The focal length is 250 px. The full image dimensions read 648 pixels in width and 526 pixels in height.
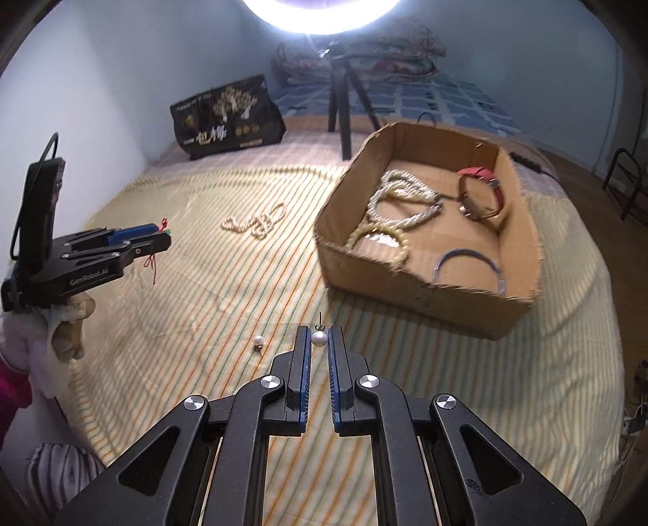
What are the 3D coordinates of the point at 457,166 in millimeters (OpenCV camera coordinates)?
(200, -147, 296)

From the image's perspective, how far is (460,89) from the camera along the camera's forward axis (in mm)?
784

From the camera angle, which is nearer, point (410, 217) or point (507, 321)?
point (507, 321)

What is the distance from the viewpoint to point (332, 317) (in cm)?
20.2

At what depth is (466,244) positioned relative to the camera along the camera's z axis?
221 mm

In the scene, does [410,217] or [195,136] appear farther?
[195,136]

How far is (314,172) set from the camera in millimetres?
333

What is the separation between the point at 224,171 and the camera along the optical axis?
388 millimetres

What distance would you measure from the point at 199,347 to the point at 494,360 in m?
0.253

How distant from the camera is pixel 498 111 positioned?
23.24 inches

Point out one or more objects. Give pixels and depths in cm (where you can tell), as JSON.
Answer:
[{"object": "blue bangle", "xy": [470, 262]}, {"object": "red watch", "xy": [484, 190], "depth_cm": 26.9}, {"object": "pearl earring", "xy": [319, 337]}, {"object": "cardboard box", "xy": [421, 283], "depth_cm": 14.0}]

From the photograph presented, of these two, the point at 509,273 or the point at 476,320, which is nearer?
the point at 476,320

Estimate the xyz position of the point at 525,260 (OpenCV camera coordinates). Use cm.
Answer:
(16.8, -0.7, 15.1)

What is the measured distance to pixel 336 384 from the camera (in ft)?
0.261

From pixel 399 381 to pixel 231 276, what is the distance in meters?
0.186

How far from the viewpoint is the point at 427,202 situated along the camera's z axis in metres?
0.263

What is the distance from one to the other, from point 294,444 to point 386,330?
0.368ft

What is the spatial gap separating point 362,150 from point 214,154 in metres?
0.377
